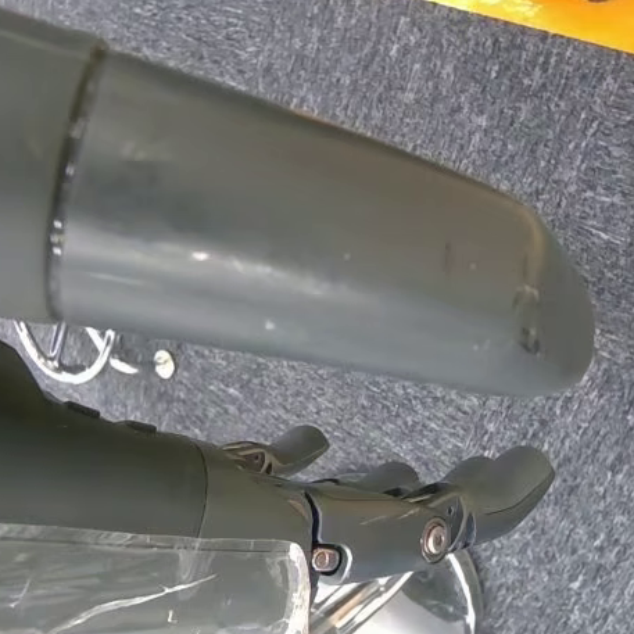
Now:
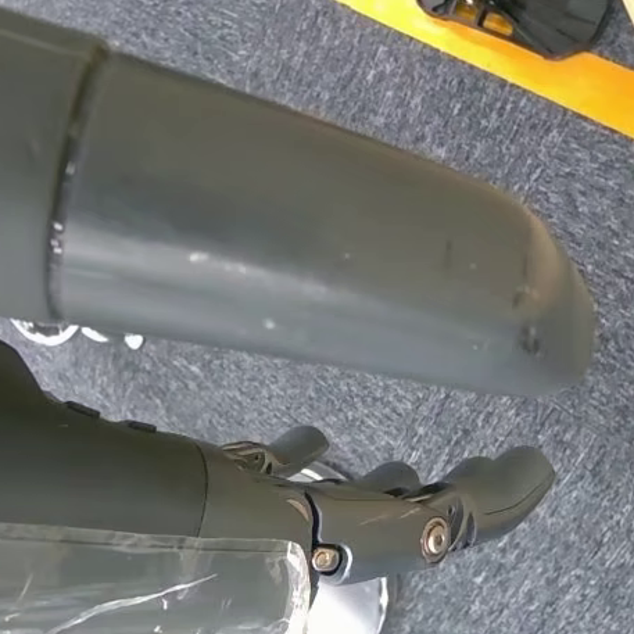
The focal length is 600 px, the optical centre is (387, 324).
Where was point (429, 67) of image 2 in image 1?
[458, 31]
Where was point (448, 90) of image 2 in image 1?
[483, 53]
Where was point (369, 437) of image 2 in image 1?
[434, 442]
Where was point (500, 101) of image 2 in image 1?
[542, 56]
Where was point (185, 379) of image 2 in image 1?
[224, 403]
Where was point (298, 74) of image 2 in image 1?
[314, 61]
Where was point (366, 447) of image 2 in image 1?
[432, 453]
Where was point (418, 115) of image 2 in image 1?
[451, 85]
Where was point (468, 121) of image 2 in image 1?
[508, 83]
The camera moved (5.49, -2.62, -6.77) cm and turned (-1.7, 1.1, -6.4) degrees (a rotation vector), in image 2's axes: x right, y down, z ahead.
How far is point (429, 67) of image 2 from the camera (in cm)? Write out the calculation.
In image 1: (458, 31)
Lens distortion: small
Without the rotation = (458, 31) rotated by (1.7, -1.1, 6.4) degrees = (481, 19)
Parallax in x = 481 - 429 = 52 px
Pixels from centre = 481 - 387 = 94 px
Depth = (focal length * move right - pixels from centre * move ahead) / parallax = (600 * 5.49 - 94 * (-6.77)) / 52 = (3294 - (-636.38)) / 52 = 3930.38 / 52 = 75.6 cm
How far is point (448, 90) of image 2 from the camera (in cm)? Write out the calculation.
In image 1: (483, 53)
Lens distortion: small
Without the rotation = (483, 53) rotated by (1.7, -1.1, 6.4) degrees = (503, 44)
Parallax in x = 503 - 448 = 55 px
Pixels from centre = 503 - 387 = 116 px
Depth = (focal length * move right - pixels from centre * move ahead) / parallax = (600 * 5.49 - 116 * (-6.77)) / 55 = (3294 - (-785.32)) / 55 = 4079.32 / 55 = 74.2 cm
